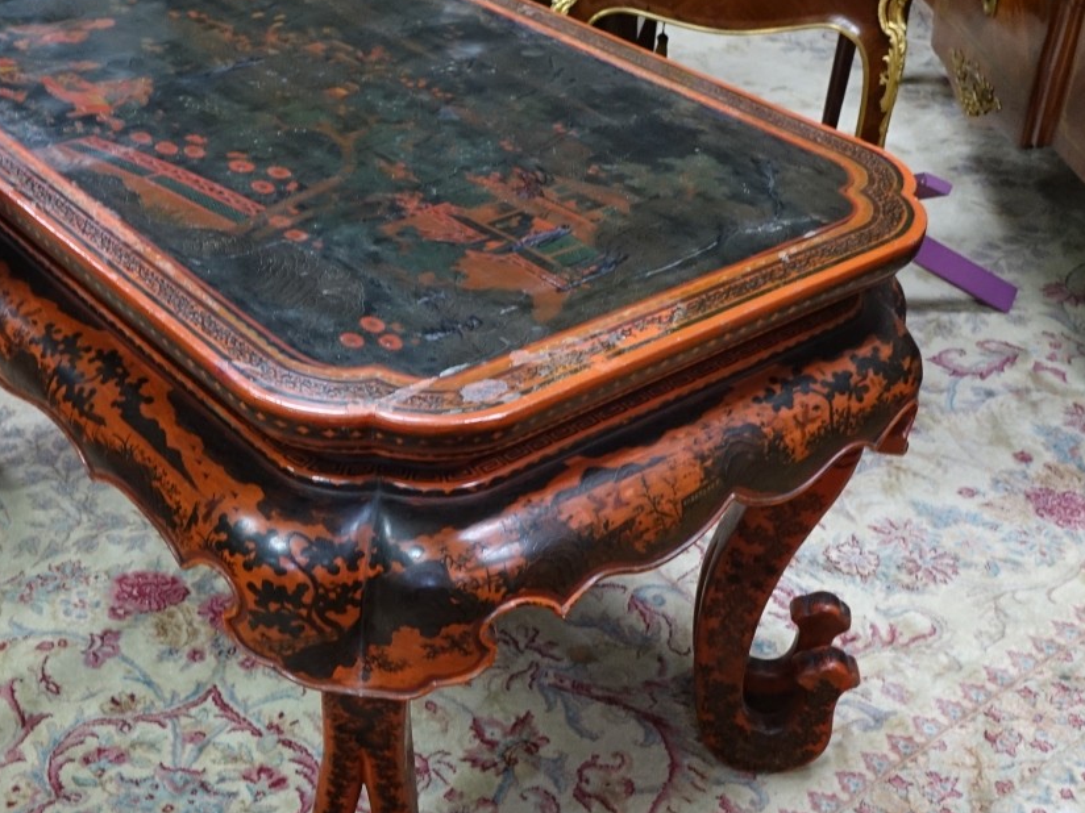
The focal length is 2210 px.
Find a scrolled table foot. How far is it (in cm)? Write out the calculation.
Location: (730, 621)
Edges: (761, 770), (780, 501)
Span in the image = sqrt((780 - 761)**2 + (770 - 501)**2) = 270 px
Real span ~ 25.3 cm
Depth = focal length * real span / span in the image = 2210 * 25.3 / 270 = 207.1 cm
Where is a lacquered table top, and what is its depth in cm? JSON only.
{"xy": [368, 166], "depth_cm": 191.2}
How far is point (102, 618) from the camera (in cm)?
233.3
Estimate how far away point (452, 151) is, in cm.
193.3
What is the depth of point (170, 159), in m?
1.908
